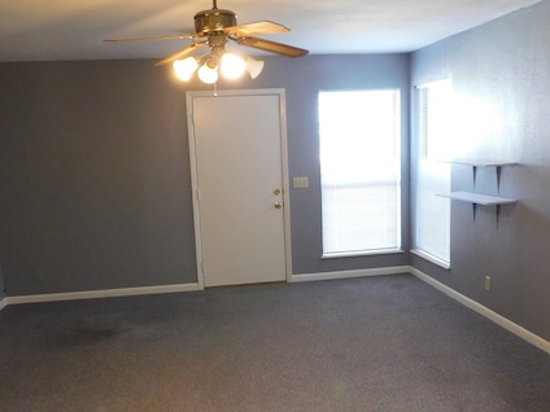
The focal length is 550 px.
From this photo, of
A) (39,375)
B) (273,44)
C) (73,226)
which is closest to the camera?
(273,44)

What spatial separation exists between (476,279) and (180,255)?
2.87 m

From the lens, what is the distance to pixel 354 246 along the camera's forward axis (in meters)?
5.88

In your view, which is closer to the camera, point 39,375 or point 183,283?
point 39,375

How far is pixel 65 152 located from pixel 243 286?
2.19 m

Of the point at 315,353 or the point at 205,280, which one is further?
the point at 205,280

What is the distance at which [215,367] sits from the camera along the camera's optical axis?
368cm

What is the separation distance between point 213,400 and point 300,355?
32.7 inches

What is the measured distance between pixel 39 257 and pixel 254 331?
2455mm

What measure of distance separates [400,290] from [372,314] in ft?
2.49

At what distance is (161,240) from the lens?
555cm

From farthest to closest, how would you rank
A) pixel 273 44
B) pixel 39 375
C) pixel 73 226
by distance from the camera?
pixel 73 226 → pixel 39 375 → pixel 273 44

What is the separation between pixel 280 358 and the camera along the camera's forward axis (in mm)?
3778

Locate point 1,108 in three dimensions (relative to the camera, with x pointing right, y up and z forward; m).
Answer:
(-2.54, 0.90, 5.20)

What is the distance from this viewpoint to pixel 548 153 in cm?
358

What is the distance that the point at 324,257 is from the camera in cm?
581

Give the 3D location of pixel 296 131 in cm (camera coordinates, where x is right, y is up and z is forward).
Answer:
(22, 75, 560)

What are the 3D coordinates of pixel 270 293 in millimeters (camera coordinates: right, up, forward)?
(-45, -877, 5404)

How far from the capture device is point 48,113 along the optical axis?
5.27 metres

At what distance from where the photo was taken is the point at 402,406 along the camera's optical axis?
9.92ft

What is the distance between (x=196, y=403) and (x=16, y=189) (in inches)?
127

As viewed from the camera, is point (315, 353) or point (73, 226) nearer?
point (315, 353)

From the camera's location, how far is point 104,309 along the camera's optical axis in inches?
202
